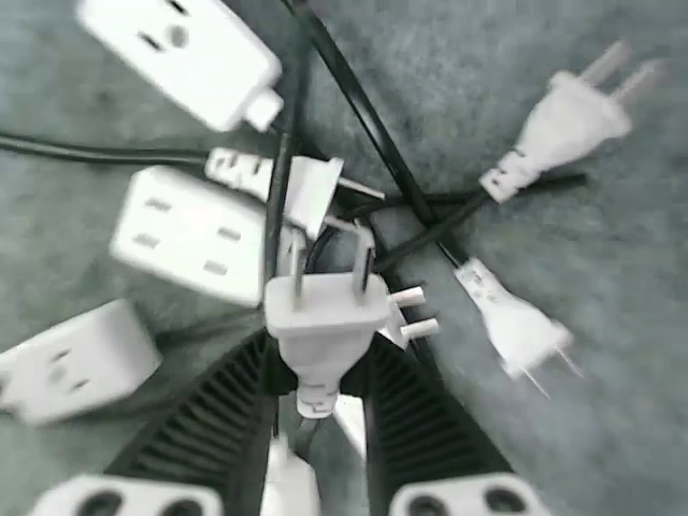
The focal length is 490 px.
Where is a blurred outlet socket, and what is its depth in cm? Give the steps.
Pixel: (65, 367)
Endpoints: (56, 325), (92, 409)
Size in the image = √((92 - 56)² + (409 - 325)²) = 91 px
Actual size ≈ 3.7 cm
Distance from the camera = focal length · actual size / size in the image = 490 · 3.7 / 91 = 19.9 cm
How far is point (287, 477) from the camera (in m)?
0.197
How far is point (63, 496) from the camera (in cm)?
7.2
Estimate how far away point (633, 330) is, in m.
0.180
